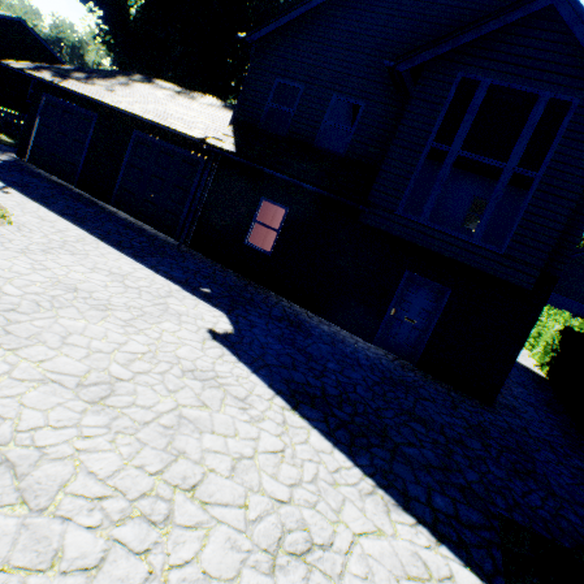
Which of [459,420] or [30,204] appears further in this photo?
[30,204]

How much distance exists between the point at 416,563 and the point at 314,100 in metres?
11.2

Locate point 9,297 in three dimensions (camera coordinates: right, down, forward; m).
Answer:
(-4.28, 0.07, 6.18)

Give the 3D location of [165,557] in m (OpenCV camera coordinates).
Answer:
(-1.01, 2.10, 3.45)

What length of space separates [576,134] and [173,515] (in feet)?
32.6

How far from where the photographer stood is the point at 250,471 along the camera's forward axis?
190 inches

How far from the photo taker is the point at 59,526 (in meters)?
3.31

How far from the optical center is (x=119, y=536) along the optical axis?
344cm

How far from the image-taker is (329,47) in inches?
459

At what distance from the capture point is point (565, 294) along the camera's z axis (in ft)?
120

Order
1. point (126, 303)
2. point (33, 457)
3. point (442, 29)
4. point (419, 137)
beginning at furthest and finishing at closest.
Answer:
point (442, 29) → point (419, 137) → point (126, 303) → point (33, 457)

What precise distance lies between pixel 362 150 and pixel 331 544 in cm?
978

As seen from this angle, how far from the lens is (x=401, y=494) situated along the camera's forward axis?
5606 millimetres

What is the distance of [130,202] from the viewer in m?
15.0

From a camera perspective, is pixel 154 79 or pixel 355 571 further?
pixel 154 79

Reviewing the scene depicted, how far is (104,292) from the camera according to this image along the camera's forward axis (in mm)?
7766

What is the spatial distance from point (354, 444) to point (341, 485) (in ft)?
3.61

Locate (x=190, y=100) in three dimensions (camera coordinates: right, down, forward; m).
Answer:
(-4.38, -8.22, 17.16)

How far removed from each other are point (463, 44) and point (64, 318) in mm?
9635

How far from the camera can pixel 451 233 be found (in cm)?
967

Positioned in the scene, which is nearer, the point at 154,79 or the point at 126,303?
the point at 126,303

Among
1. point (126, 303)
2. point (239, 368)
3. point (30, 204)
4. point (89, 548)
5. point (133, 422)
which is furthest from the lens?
point (30, 204)

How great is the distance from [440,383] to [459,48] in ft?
26.4
